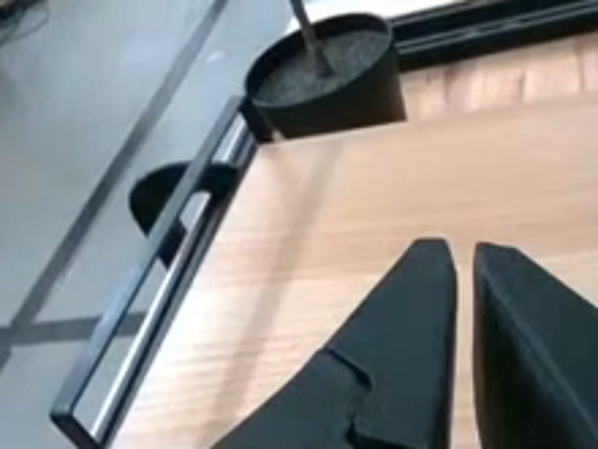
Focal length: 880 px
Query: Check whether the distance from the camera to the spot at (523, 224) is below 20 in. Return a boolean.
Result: True
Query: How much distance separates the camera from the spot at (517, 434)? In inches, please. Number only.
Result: 3.2
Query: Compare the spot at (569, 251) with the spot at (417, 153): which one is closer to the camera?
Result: spot at (569, 251)
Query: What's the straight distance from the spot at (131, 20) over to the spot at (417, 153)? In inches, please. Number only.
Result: 134.3
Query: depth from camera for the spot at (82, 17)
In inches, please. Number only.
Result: 153.1
